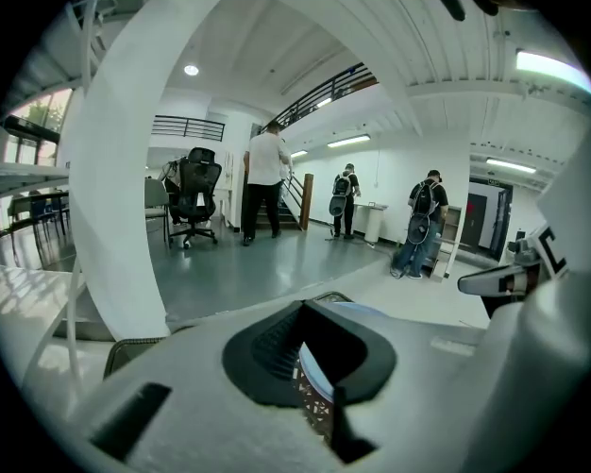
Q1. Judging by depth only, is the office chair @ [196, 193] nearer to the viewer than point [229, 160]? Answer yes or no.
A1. yes

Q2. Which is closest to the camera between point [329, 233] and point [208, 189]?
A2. point [208, 189]

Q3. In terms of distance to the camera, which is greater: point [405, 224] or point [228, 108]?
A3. point [228, 108]

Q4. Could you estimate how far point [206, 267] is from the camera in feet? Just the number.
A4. 3.9

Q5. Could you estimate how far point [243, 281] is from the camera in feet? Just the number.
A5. 3.6

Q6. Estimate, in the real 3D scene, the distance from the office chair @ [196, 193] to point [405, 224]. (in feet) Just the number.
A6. 11.8

